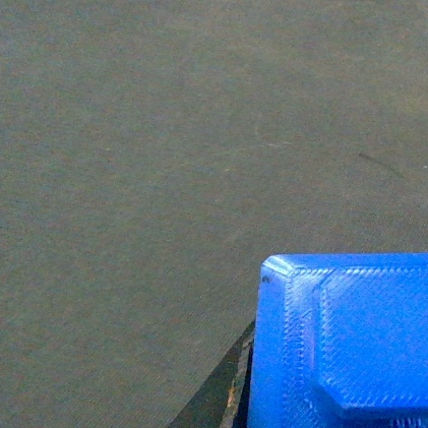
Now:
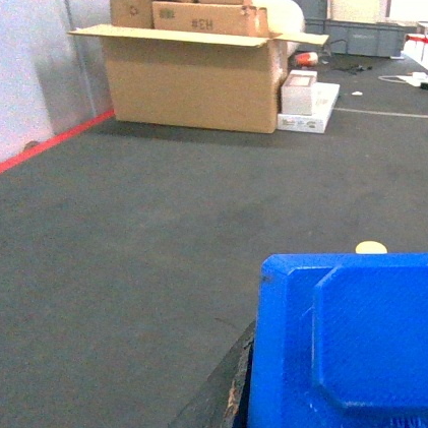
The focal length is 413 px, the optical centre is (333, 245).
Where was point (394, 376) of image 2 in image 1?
moved
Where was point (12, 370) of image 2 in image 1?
[31, 207]
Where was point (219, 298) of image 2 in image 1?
[359, 119]
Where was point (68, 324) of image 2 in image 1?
[117, 140]
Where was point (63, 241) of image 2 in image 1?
[112, 12]
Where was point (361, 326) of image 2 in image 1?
moved
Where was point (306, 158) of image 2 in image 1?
out of view
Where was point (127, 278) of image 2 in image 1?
[207, 73]
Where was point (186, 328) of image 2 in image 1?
[308, 166]
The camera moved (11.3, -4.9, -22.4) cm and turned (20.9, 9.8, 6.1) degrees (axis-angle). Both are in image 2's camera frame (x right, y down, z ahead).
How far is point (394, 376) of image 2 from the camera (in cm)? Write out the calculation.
Same point in image 1: it moved, so can't triangulate
Depth by eye ≈ 6.8 cm
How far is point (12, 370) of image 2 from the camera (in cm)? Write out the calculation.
Same point in image 1: (31, 207)
Lens distortion: small
With the camera's turn undone = (31, 207) rotated by (-20.9, -9.8, -6.1) degrees = (-110, 412)
Parallax in x = -110 − 12 = -122 px
Pixels from centre = -110 − 333 = -443 px
Depth = (focal length × move right − pixels from centre × move ahead) / parallax = (413 × 11.3 − (-443) × (-22.4)) / (-122) = (4666.9 − 9923.2) / (-122) = -5256.3 / (-122) = 43.1 cm
